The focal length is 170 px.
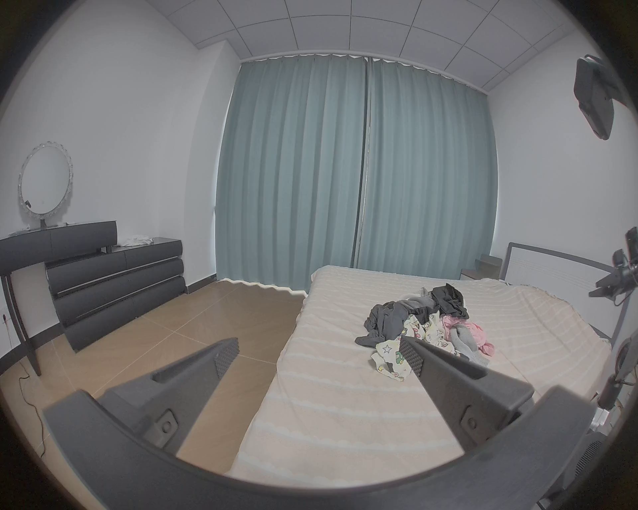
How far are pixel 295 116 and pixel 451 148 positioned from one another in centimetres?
174.0

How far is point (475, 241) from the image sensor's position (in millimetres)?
1609

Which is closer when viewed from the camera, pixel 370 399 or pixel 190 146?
pixel 370 399

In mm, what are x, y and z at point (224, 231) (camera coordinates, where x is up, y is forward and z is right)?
(274, 1826, -1085)

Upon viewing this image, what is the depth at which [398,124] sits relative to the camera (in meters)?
1.43

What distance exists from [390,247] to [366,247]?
25.4cm

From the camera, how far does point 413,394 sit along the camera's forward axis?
0.31m

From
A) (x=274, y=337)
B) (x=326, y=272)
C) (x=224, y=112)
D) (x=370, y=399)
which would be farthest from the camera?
(x=224, y=112)

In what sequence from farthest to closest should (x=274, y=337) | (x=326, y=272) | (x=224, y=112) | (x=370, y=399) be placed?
(x=224, y=112) > (x=326, y=272) > (x=274, y=337) > (x=370, y=399)

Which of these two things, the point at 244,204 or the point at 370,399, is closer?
the point at 370,399

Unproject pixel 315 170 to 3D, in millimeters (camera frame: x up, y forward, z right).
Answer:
(841, 1615, -37)

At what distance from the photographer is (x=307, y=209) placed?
5.576 feet

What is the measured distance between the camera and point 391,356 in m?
0.42

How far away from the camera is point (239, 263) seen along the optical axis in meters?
1.89

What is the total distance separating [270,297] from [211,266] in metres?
0.84

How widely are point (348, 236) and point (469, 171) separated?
161.8cm

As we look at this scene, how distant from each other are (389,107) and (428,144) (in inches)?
22.86

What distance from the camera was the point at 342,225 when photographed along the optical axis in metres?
1.68

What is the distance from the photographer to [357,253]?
1718 millimetres

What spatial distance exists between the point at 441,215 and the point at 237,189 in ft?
7.30

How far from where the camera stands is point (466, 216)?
154.7 centimetres

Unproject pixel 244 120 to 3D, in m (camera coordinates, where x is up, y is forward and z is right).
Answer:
(1.534, 1.558, -0.846)
